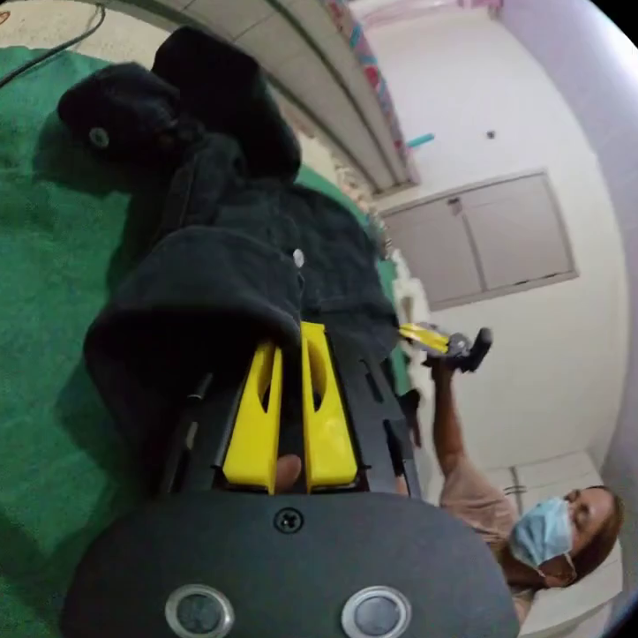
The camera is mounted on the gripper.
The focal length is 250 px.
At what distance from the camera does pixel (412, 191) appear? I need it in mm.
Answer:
2214
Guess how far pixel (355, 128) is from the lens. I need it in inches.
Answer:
45.9
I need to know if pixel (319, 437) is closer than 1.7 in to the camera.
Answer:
nope
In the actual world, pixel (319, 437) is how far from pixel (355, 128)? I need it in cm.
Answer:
157.9
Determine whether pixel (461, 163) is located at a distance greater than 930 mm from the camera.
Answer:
yep
